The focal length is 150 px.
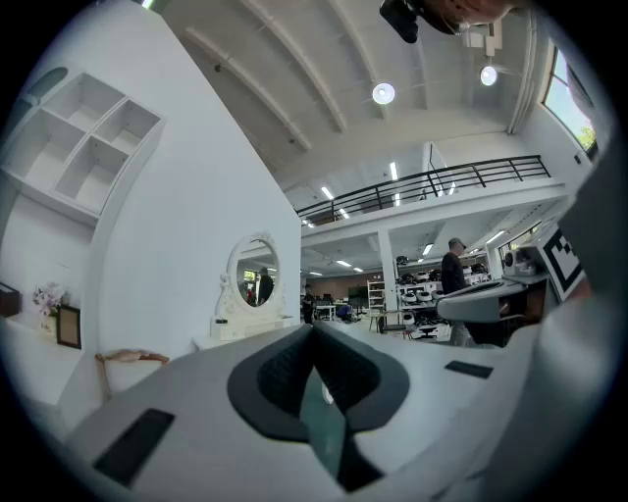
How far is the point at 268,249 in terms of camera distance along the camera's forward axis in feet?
4.490

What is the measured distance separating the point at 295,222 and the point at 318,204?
103.41 inches

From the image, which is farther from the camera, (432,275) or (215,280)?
(432,275)

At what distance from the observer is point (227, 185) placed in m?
1.048

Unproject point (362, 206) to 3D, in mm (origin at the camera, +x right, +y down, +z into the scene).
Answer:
(1312, -1126, 3715)

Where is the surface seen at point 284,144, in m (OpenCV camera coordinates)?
(-0.989, -3.593, 4.419)

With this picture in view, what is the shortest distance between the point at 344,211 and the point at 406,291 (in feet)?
8.291

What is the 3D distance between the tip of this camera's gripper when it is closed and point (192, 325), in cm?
100.5

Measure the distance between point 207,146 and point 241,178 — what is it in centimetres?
40.5

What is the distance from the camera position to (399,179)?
3.215m

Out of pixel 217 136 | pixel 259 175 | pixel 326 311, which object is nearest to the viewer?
pixel 217 136

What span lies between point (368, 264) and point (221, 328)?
20.522 feet

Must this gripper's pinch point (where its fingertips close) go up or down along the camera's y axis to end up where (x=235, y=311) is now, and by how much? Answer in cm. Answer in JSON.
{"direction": "down", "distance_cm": 38.3}

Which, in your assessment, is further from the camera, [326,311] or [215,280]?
[326,311]

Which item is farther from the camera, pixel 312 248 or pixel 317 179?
pixel 317 179

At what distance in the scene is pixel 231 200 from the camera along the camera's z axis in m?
1.069

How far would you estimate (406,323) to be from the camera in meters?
2.351

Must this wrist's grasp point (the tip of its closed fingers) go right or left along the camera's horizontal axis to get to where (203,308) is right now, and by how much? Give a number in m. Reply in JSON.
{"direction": "left", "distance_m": 0.692}

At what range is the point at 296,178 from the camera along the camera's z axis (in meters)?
5.161

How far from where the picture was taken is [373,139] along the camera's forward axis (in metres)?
3.891

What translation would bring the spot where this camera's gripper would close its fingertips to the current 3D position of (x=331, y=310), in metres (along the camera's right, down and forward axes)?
(0.780, 2.609, 5.966)

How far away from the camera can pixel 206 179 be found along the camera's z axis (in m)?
0.894

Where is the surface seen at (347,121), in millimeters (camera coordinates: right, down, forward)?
(1135, -4162, 3849)

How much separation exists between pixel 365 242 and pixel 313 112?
430.8 cm

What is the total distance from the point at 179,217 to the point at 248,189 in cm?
67.3

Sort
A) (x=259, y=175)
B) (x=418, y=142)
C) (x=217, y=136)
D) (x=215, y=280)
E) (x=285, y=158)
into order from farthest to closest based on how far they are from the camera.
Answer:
(x=285, y=158), (x=418, y=142), (x=259, y=175), (x=217, y=136), (x=215, y=280)

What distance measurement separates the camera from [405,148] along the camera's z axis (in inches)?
144.78
